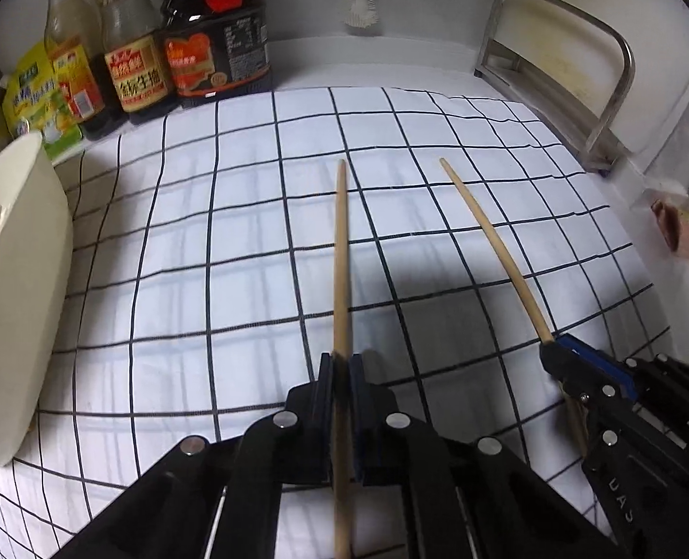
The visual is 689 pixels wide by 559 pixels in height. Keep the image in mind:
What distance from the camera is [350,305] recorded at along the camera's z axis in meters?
0.145

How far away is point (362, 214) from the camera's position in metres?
0.173

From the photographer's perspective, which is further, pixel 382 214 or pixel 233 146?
pixel 233 146

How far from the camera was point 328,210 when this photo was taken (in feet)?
0.566

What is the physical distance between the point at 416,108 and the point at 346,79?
0.356 feet

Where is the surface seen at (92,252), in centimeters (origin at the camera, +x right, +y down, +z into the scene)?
(-17.7, -2.1, 15.2)

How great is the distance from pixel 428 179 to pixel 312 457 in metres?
0.182

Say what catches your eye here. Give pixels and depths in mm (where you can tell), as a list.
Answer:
- wooden chopstick (340, 264): 154 mm
- cream holder (7, 302)
- metal rack (583, 75)
- dark grid (244, 234): 162 mm

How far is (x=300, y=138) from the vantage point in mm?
201

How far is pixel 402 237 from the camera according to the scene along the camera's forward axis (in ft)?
0.546

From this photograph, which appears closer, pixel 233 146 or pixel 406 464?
pixel 406 464

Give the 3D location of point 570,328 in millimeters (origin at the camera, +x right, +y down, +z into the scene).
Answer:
(139, 29, 142)

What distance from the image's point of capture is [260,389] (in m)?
0.123

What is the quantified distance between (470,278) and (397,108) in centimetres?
15.6

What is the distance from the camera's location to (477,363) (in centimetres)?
13.3

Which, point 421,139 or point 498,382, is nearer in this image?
point 498,382

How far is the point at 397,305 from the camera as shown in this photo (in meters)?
0.146

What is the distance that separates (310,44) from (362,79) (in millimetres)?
82
